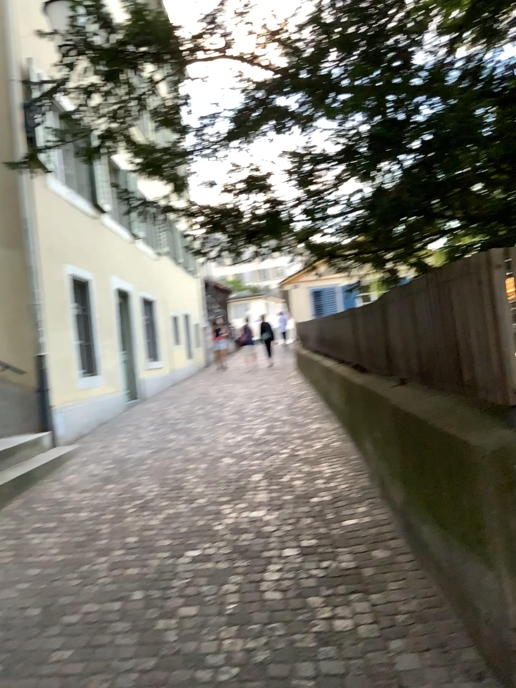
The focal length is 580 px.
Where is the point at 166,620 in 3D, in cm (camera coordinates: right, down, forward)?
(-44, 138, 279)

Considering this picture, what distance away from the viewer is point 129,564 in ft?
11.3

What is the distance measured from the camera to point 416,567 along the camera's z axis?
9.84 feet

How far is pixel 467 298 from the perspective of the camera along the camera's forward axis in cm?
255

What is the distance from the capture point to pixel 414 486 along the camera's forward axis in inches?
114

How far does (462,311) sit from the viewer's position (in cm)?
258

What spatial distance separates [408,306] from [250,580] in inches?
67.7

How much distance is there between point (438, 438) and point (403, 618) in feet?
2.85

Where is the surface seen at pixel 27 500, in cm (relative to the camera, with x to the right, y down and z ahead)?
(-187, 133, 469)

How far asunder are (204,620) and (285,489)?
1.97 m

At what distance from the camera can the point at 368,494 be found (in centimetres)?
423

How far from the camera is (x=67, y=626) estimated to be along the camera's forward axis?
278cm

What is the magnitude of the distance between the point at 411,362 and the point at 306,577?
1309 millimetres

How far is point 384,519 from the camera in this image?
3.73 meters

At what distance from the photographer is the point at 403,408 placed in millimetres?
3008

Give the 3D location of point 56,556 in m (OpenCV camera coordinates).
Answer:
(-1.26, 1.39, 3.63)

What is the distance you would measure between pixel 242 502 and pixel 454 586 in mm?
2256
